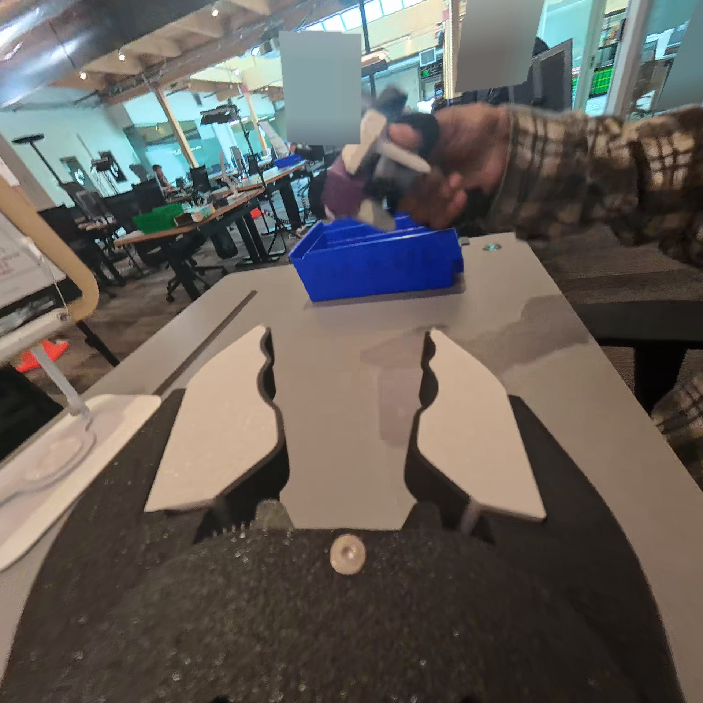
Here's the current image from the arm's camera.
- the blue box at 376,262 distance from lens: 50 cm.
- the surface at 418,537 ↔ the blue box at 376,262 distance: 48 cm.
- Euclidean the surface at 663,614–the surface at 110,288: 520 cm.
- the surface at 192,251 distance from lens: 260 cm.
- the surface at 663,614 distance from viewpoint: 17 cm.
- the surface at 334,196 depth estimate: 21 cm.
